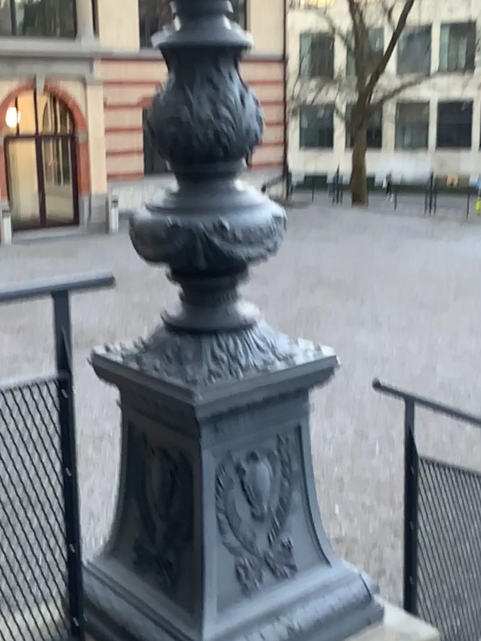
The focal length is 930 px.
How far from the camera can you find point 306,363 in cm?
230

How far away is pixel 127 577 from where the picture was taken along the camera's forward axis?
2.42 m

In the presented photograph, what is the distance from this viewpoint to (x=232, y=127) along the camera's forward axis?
2116 mm

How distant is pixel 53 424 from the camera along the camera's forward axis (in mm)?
2149

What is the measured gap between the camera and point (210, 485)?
2.26m

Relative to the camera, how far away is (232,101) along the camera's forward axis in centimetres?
213

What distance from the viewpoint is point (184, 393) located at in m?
2.13

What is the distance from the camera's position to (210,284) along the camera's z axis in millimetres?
2205

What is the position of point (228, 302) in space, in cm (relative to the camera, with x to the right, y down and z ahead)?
(-3, -5, 226)

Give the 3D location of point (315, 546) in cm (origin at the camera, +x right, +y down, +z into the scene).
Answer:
(20, 60, 250)

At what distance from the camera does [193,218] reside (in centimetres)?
214

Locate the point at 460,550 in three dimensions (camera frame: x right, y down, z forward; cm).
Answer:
(74, 78, 317)
